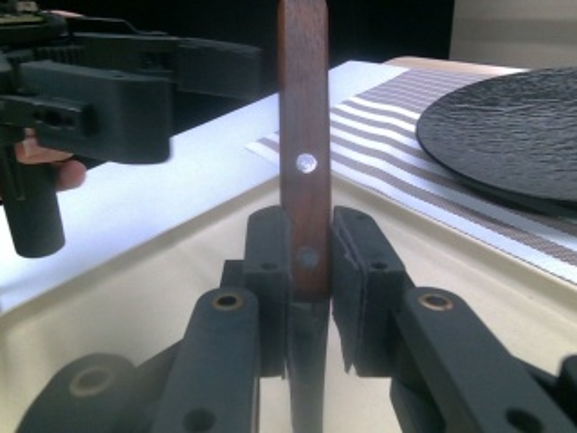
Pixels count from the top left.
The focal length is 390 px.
Calculate the distance from the wooden handle near (303,136) to the spot at pixel (235,231). Measure in centimetres. Tell me briefly. Answer "unknown" if you can't see it.
They're about 19.5 centimetres apart.
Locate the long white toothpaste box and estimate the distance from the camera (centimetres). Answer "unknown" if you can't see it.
unknown
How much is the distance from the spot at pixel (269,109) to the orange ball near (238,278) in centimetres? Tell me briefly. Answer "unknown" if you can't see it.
unknown
